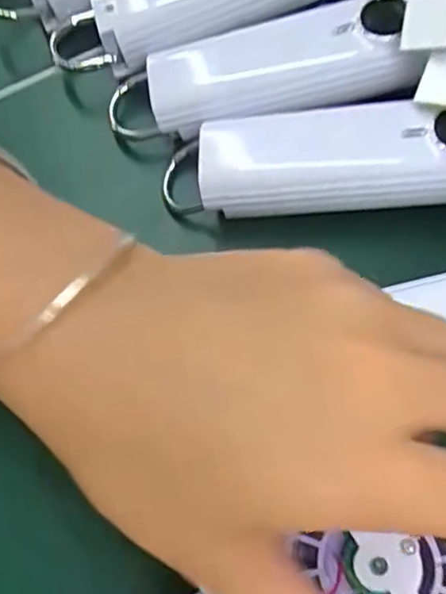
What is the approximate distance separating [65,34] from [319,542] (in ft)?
0.784

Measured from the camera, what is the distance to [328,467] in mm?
137

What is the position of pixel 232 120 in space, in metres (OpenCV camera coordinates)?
(0.004, -0.071, 0.260)

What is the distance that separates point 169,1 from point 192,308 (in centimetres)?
17.3

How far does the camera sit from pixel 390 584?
0.568 feet

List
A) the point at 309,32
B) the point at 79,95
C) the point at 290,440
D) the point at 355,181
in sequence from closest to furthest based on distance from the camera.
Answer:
the point at 290,440 → the point at 355,181 → the point at 309,32 → the point at 79,95

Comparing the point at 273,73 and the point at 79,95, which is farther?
the point at 79,95

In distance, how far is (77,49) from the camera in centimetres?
29.4

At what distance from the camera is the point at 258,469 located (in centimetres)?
13.9

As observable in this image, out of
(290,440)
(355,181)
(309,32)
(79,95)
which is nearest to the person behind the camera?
(290,440)

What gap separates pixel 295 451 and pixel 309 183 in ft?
0.437

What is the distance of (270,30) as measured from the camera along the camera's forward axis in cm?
26.8

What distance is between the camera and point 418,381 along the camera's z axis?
152 mm

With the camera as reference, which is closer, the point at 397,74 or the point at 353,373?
the point at 353,373

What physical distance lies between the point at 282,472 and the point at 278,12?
0.203 m

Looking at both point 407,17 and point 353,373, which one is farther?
point 407,17

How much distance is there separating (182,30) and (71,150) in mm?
84

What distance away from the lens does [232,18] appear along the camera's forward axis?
0.881 feet

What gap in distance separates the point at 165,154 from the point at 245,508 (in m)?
0.183

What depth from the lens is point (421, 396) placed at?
150 mm

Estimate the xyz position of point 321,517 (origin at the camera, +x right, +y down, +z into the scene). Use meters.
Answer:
(0.022, 0.050, 0.140)

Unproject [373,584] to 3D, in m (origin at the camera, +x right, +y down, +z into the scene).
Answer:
(0.042, 0.081, 0.174)

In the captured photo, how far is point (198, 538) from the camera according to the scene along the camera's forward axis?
146mm
